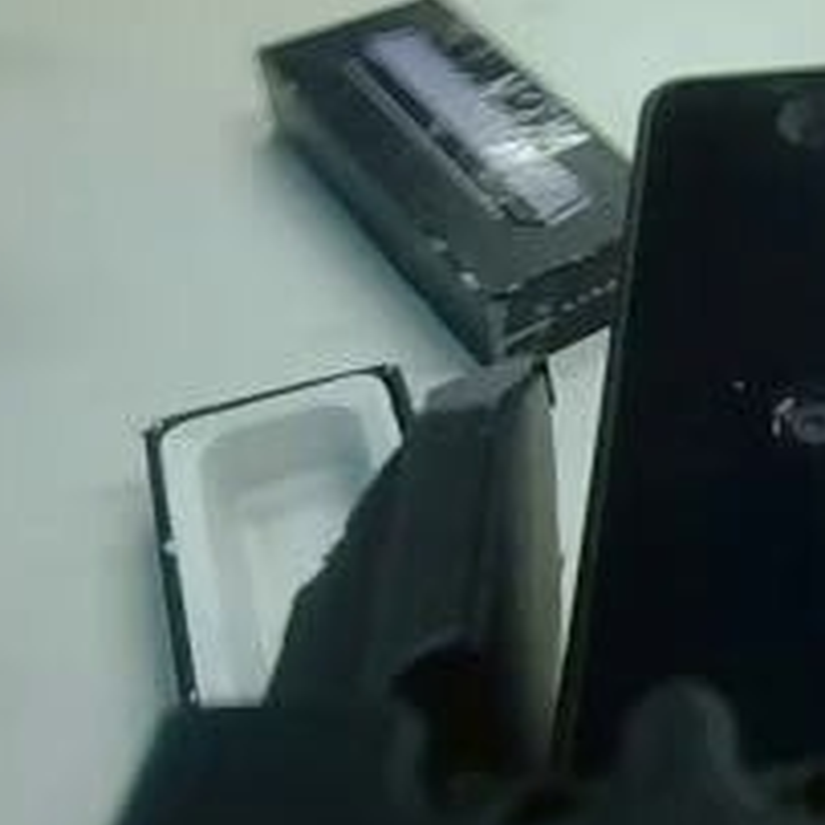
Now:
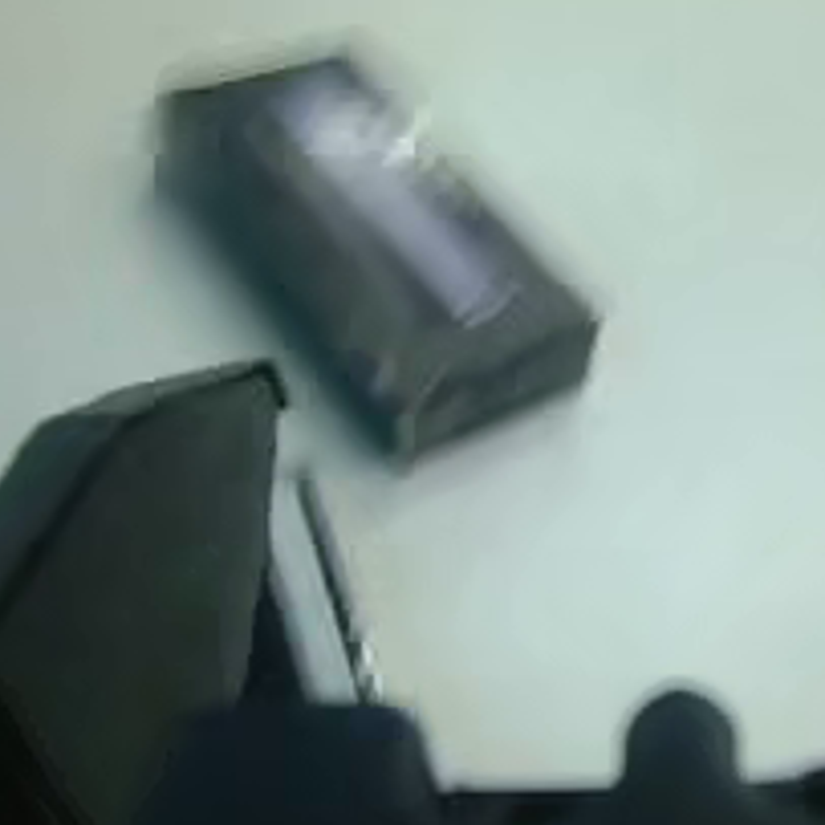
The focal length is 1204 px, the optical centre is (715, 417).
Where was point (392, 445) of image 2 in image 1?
[482, 346]
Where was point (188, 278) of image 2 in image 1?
[298, 216]
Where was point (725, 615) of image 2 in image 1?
out of view
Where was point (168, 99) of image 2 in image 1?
[260, 54]
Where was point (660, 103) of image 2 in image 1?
[757, 11]
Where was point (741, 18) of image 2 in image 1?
out of view
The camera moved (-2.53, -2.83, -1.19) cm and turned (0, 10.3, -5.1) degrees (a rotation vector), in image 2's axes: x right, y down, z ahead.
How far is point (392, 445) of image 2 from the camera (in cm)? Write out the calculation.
In image 1: (482, 346)
Lens distortion: small
Without the rotation = (482, 346) rotated by (0, -10.3, 5.1) degrees = (255, 311)
Shift in x = 255 - 392 = -137 px
Pixels from centre = 255 - 715 = -460 px
Depth = (focal length * move right - pixels from centre * move ahead) / shift = (1204 * (-2.53) - (-460) * (-1.19)) / (-137) = (-3046.12 - 547.4) / (-137) = -3593.52 / (-137) = 26.2 cm
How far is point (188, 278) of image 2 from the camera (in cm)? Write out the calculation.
In image 1: (298, 216)
Lens distortion: small
Without the rotation = (298, 216) rotated by (0, -10.3, 5.1) degrees = (59, 150)
Shift in x = 59 - 188 = -129 px
Pixels from centre = 59 - 715 = -656 px
Depth = (focal length * move right - pixels from centre * move ahead) / shift = (1204 * (-2.53) - (-656) * (-1.19)) / (-129) = (-3046.12 - 780.64) / (-129) = -3826.76 / (-129) = 29.7 cm
